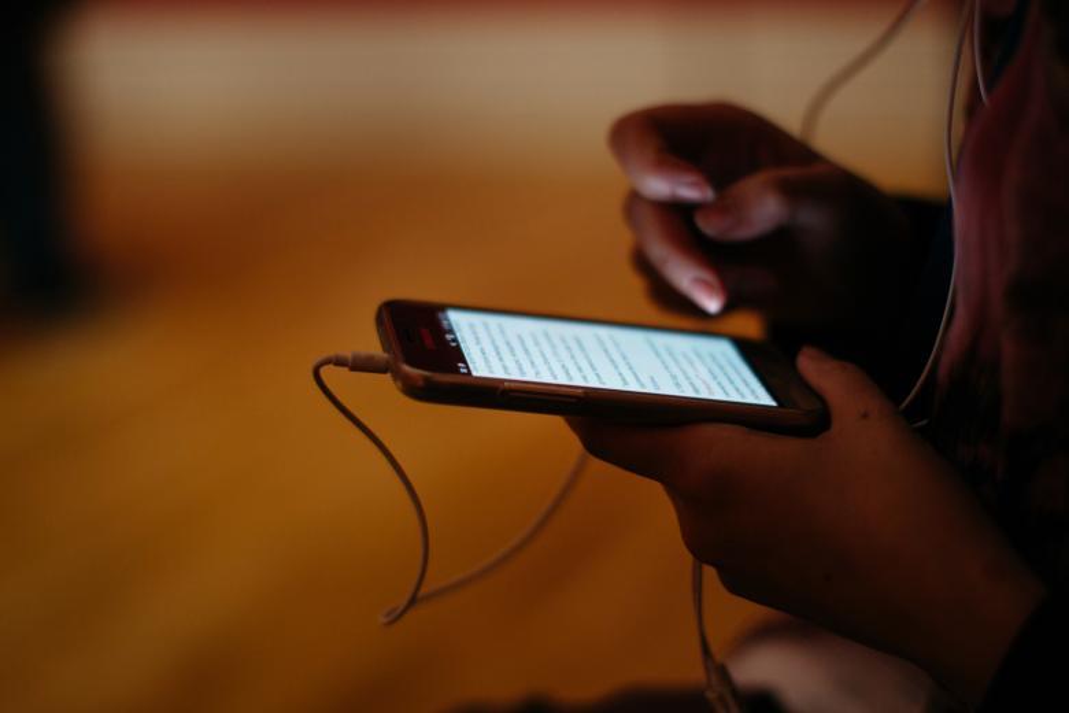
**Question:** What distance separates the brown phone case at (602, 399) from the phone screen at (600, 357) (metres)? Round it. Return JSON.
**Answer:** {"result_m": 0.06}

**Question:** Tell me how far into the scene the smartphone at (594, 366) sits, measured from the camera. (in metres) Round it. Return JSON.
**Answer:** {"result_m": 0.46}

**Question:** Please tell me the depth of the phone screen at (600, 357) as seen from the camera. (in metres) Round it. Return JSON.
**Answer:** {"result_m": 0.47}

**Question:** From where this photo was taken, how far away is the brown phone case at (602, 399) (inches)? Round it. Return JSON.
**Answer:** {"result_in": 16}

